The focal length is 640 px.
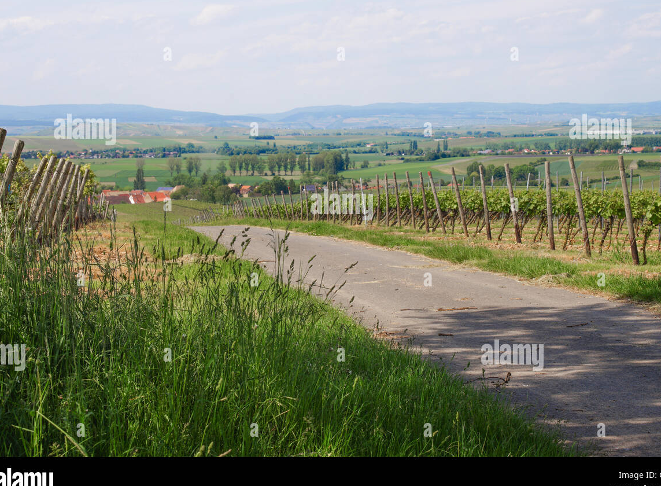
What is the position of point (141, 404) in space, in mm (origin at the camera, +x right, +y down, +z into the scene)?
(-895, 768, 3081)

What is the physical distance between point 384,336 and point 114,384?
12.7 feet

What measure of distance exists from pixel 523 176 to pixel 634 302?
53625 mm

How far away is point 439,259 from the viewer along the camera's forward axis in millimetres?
13984

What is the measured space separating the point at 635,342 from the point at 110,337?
500 centimetres

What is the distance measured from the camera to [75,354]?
10.5 ft

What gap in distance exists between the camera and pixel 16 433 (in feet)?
9.36

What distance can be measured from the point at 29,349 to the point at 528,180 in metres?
27.6

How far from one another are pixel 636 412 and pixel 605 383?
0.67 m

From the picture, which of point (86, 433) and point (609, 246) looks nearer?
point (86, 433)

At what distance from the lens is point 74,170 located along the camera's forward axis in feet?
59.9

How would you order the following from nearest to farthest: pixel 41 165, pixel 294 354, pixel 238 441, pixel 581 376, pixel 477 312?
pixel 238 441 → pixel 294 354 → pixel 581 376 → pixel 477 312 → pixel 41 165

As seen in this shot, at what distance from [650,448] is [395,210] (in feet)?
103

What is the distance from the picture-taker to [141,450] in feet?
9.28

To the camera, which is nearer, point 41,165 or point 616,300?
point 616,300

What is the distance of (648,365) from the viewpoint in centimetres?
545

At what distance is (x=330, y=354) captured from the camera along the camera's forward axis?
186 inches

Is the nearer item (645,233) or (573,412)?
(573,412)

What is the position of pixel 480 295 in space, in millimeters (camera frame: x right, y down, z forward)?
(2179, 761, 9313)

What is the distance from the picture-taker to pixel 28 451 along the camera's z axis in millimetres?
2706

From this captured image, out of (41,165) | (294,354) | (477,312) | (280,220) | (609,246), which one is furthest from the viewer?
(280,220)

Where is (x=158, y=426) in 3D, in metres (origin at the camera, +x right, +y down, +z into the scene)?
(-0.78, 0.83, 2.93)

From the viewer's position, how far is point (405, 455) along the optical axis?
3.16 meters
